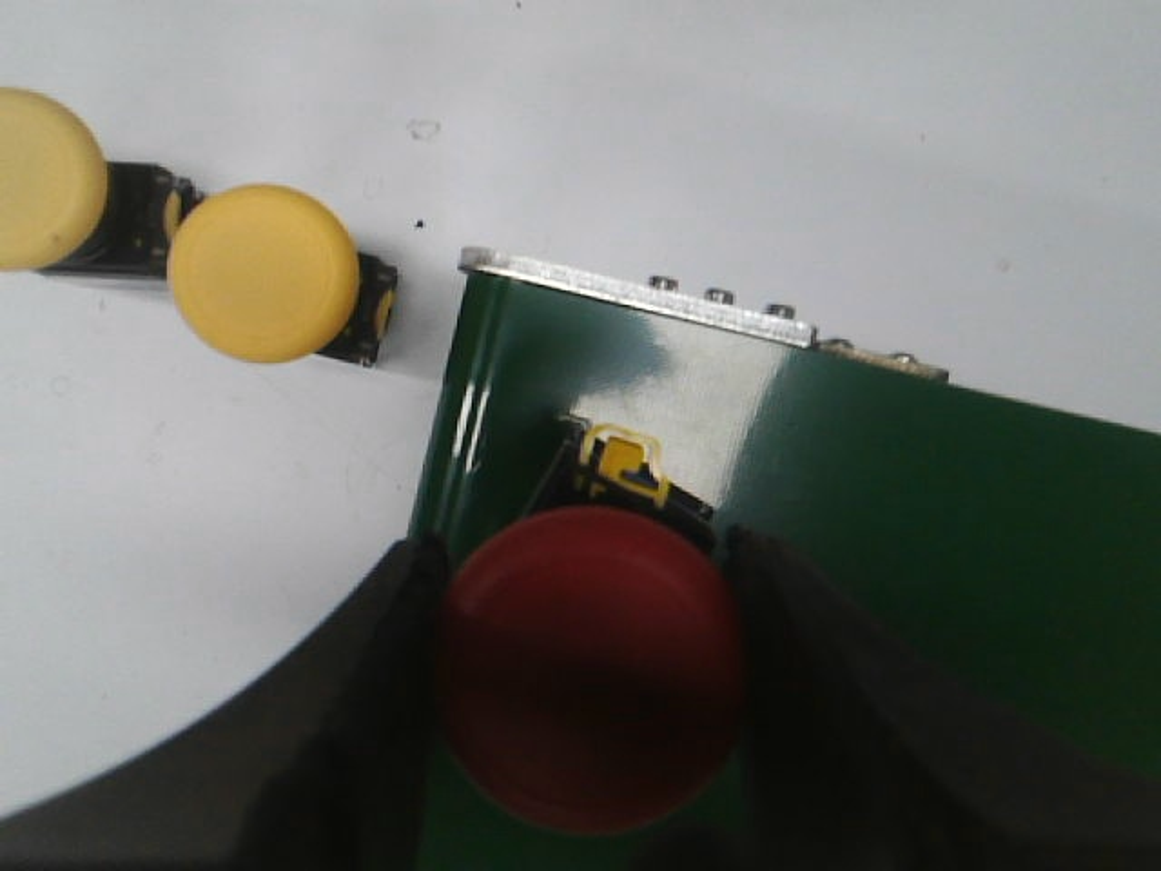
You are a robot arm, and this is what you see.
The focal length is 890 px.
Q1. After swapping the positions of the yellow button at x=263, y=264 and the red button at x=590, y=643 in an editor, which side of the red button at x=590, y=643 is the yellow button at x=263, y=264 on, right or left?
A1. right

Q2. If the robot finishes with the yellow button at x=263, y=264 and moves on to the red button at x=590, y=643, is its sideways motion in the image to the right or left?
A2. right

